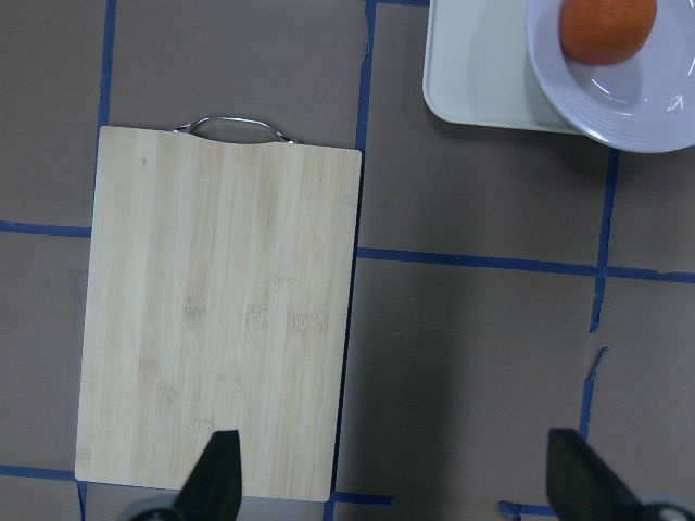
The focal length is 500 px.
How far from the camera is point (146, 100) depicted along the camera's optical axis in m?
0.466

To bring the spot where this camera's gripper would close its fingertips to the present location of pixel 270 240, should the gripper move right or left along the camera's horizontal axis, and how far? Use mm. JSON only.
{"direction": "left", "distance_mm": 88}

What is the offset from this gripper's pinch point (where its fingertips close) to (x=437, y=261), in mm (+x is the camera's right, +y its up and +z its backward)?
(69, 57, -319)

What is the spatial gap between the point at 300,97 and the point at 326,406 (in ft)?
0.962

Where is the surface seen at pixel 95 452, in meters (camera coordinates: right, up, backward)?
(-0.246, -0.184, -0.478)

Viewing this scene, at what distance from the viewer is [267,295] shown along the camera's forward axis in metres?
0.472

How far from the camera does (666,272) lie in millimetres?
484

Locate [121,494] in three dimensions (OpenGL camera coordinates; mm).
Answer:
(-225, -229, -487)

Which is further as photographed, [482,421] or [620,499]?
[482,421]

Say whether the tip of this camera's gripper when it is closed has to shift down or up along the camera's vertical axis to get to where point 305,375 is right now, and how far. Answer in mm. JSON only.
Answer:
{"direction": "down", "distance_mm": 51}

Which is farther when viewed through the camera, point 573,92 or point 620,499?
point 573,92

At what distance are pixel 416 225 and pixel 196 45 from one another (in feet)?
0.868

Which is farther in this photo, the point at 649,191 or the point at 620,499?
the point at 649,191

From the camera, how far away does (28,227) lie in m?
0.471

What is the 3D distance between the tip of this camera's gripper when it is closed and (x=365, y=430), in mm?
342

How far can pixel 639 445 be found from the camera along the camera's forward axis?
49.1cm

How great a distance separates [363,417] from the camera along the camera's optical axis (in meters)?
0.485

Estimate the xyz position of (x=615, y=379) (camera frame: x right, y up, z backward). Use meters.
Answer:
(0.255, -0.116, -0.487)

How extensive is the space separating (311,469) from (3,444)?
0.298 meters

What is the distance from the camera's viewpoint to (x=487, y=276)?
0.481 metres

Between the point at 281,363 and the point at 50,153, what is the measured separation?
0.958 feet

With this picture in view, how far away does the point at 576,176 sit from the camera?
478 mm

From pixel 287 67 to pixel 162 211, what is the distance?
17.7 cm

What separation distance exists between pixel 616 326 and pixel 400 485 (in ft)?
0.854

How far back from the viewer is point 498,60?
468 millimetres
